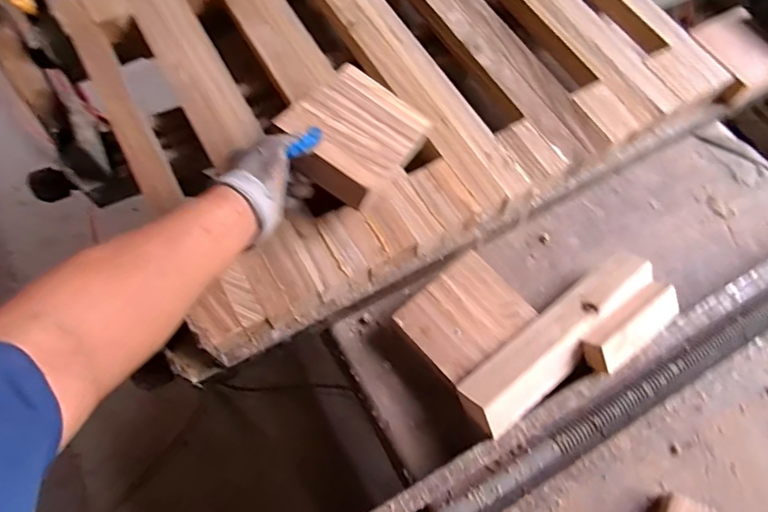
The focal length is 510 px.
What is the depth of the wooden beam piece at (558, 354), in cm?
66.2
